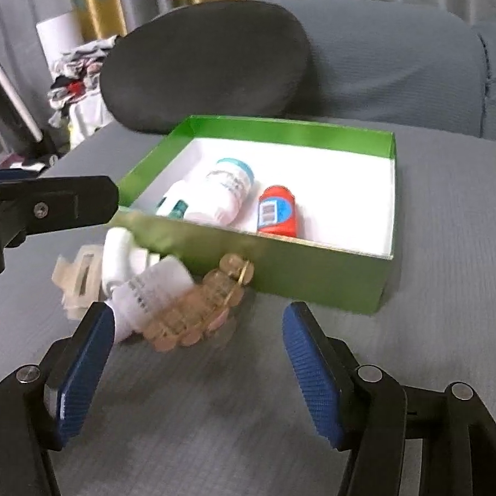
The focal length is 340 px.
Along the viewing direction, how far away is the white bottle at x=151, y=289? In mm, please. 267 millimetres
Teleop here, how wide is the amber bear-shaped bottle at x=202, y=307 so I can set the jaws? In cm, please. 4 centimetres
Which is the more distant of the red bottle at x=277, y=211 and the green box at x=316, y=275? the red bottle
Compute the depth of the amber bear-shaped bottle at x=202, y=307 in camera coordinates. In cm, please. 25 centimetres
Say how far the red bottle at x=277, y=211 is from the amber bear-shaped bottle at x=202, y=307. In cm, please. 11 centimetres
